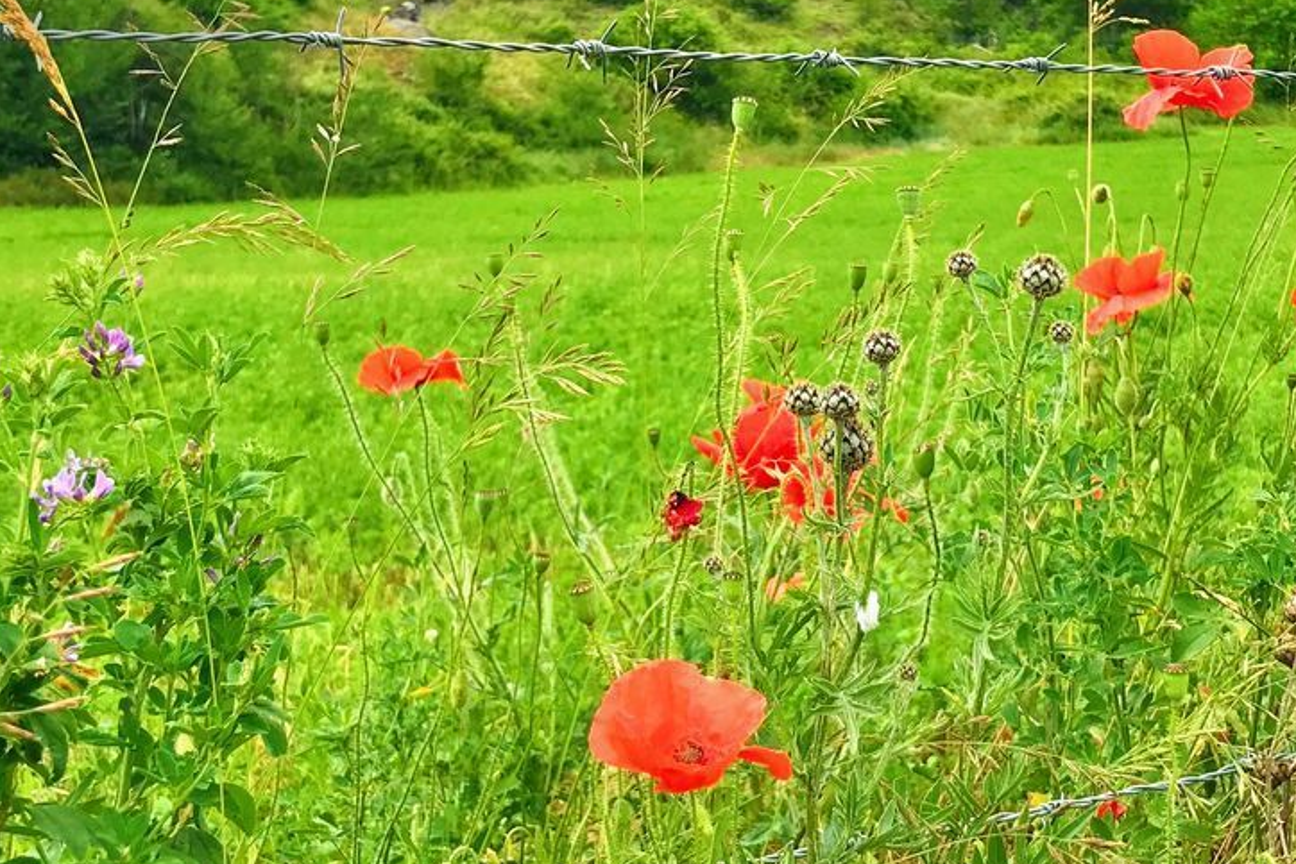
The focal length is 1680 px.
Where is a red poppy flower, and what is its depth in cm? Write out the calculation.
Pixel: (681, 727)
Opposite edges: (596, 716), (786, 753)
Size in the image = sqrt((786 - 596)**2 + (753 - 716)**2) = 194 px
Real size ~ 7.0 cm
Depth = focal length * real size / size in the image = 1680 * 7.0 / 194 = 60.6 cm
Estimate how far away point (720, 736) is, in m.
0.606
